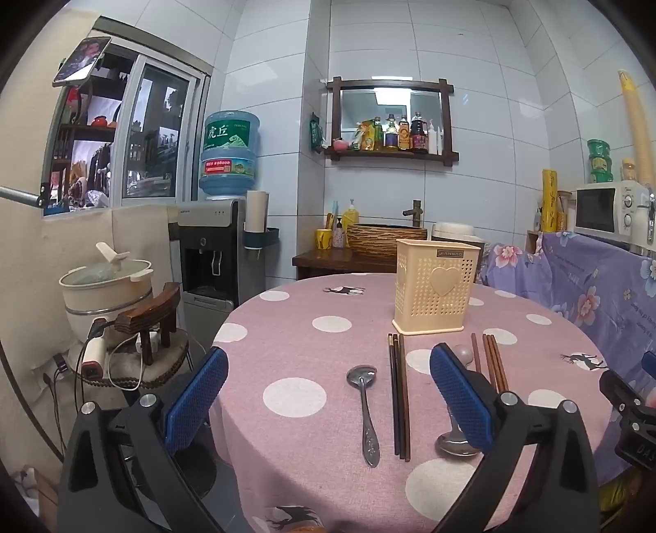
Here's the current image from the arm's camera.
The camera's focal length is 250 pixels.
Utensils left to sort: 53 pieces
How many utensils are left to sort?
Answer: 53 pieces
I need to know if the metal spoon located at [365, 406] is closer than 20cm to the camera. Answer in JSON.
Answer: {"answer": false}
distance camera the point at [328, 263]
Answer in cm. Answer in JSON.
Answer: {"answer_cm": 105.8}
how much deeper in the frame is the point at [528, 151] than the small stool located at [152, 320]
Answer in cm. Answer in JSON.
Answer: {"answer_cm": 63.3}
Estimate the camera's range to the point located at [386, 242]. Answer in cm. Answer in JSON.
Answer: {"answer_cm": 101.3}
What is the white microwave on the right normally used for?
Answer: Heating food
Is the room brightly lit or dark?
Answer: The room is brightly lit, and the objects on the table are easy to see.
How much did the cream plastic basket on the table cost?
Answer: Can't tell from the photo
